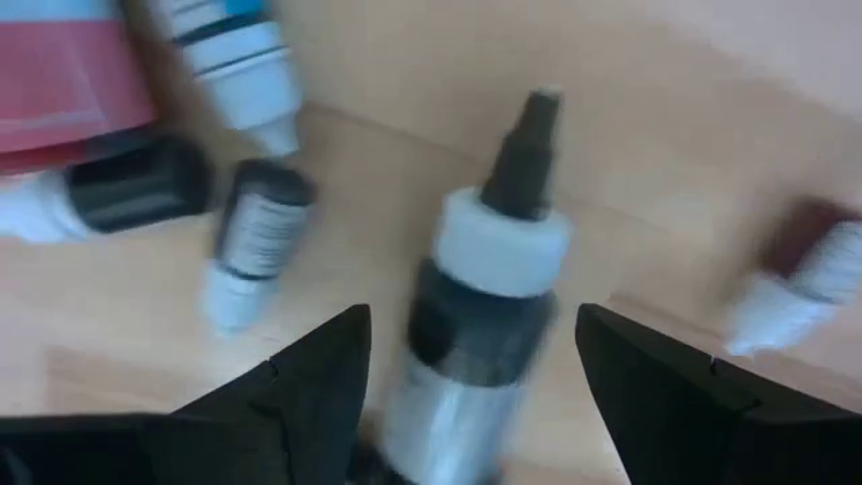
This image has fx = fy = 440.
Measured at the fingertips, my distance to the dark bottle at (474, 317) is 1.4 cm.
